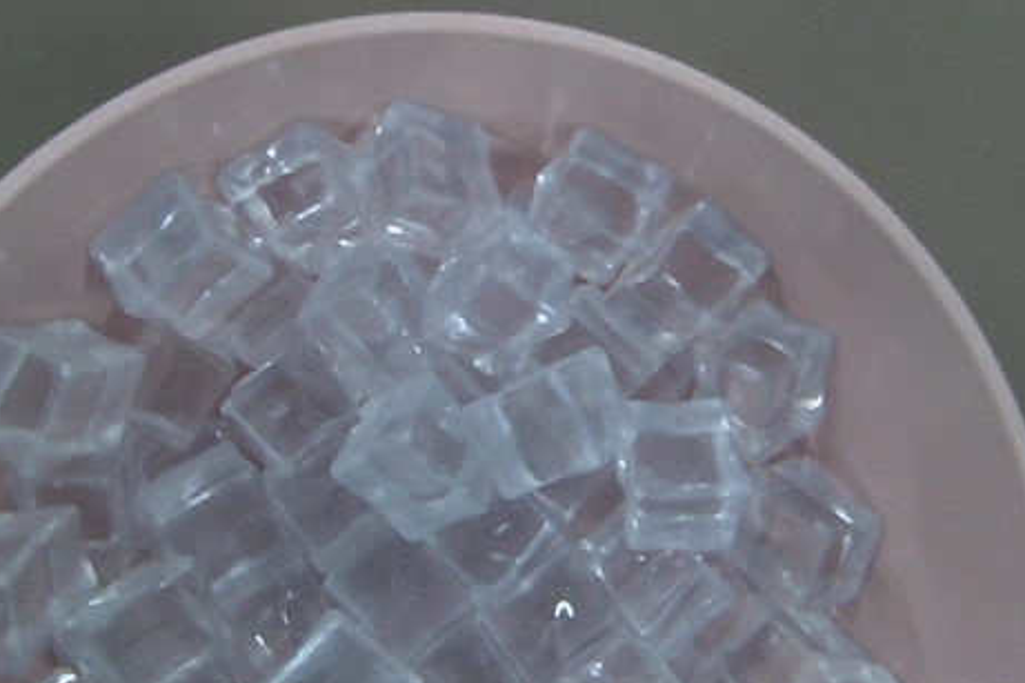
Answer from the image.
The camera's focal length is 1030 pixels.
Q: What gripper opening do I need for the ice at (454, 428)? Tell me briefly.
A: Something like 2.6 cm.
